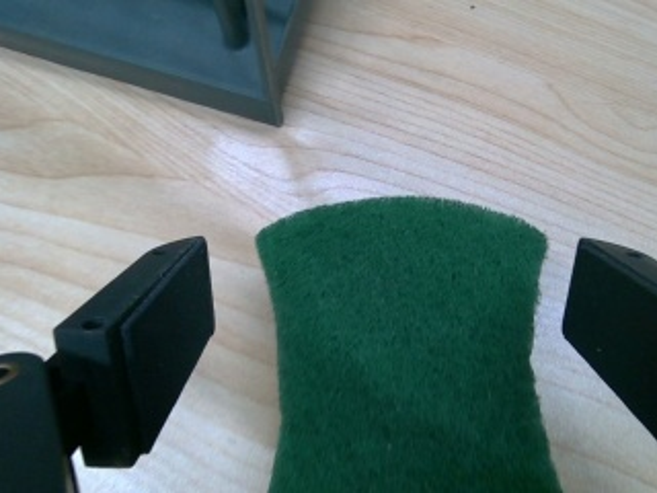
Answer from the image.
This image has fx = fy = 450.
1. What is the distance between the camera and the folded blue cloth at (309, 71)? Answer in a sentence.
I'd need a view that shows the folded blue cloth, and this one doesn't.
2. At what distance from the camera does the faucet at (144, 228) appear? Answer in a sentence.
I can't answer that: there isn't a faucet in the photo.
